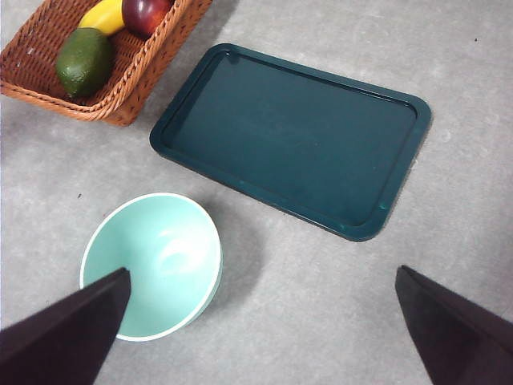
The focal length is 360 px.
Query: Which way is the bowl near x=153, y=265 from the fingertips, left or right, and how far (meters)? A rough figure will do.
Result: 0.10 m to the left.
Query: Compute the distance along the gripper's forward axis from the finger tips to the bowl. Answer in meters. A rough figure will do.
Result: 0.19 m.
Query: What lateral offset do the fingertips have to make up to be aligned with the tray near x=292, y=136 (meters)? A rough figure will do.
Result: 0.03 m to the right.
Query: Tell me how far into the scene the tray sits, measured from the camera. Answer in meters. A rough figure will do.
Result: 0.38 m.
